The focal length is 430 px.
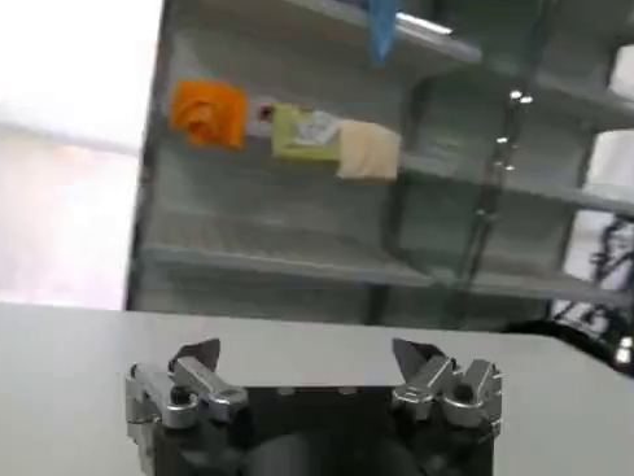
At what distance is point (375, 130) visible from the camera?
4.066 feet

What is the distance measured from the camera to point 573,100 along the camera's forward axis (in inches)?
65.05

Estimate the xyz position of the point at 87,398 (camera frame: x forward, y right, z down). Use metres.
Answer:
(0.383, -0.216, 0.152)

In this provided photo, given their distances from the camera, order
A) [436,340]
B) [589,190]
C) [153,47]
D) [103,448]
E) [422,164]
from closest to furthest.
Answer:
1. [103,448]
2. [436,340]
3. [422,164]
4. [153,47]
5. [589,190]

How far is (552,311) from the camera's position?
2.195 metres

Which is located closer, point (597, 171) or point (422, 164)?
point (422, 164)

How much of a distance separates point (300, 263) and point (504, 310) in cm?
124.5

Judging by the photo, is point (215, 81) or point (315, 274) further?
point (215, 81)

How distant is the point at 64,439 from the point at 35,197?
56.91 inches

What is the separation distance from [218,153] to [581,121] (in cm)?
160.4

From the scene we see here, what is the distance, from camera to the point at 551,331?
1.803 m

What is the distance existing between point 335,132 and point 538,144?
1.209 metres

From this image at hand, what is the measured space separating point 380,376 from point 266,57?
1221 mm

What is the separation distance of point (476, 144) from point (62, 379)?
133.4 cm

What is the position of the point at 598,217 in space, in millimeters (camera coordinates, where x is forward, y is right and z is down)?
(2181, 1361, -100)

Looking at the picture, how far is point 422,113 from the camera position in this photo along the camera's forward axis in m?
1.617

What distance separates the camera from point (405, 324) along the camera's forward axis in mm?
1545

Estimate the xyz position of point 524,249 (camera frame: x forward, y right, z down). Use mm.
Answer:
(2045, 951, 55)

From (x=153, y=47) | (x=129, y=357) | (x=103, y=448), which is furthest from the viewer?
(x=153, y=47)

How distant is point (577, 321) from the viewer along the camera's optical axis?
2.273 metres

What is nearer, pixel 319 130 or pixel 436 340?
pixel 436 340

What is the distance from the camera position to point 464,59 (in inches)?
53.18

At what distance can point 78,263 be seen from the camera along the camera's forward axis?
157.6 centimetres
